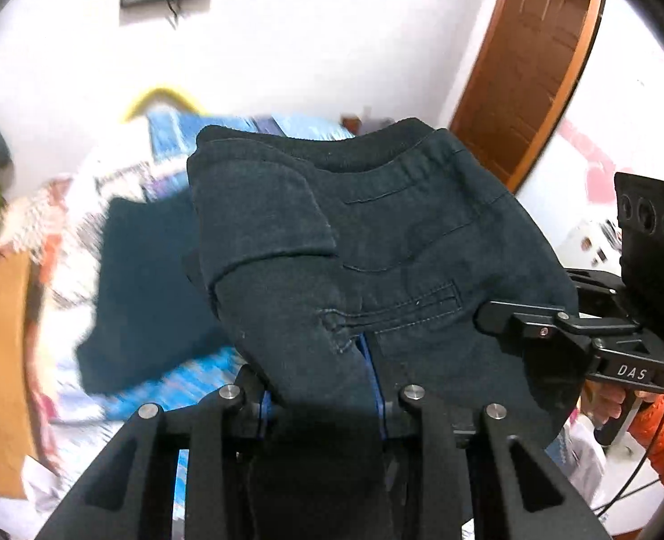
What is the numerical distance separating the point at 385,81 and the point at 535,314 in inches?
73.46

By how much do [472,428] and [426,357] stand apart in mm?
69

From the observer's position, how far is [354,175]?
176 millimetres

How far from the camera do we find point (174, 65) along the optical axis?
0.827 meters

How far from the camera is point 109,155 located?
0.406m

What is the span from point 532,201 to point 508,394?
4.735 feet

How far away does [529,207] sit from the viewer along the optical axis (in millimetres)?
1154

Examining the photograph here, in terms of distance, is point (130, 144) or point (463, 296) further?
point (130, 144)

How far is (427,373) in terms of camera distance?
0.133 meters

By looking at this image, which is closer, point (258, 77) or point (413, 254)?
point (413, 254)

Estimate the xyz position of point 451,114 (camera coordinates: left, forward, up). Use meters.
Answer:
(-1.024, 1.934, 1.321)

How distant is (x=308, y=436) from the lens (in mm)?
76

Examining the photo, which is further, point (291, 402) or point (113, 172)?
point (113, 172)

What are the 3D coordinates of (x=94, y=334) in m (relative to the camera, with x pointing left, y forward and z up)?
(0.329, 0.271, -0.089)

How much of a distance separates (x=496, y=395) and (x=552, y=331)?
0.048 m

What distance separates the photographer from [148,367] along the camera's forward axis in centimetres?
26.6

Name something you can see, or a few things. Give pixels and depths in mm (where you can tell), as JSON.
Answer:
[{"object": "dark folded garment", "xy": [142, 286], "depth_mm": 325}, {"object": "brown door", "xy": [528, 70]}]

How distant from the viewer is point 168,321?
29.6 cm
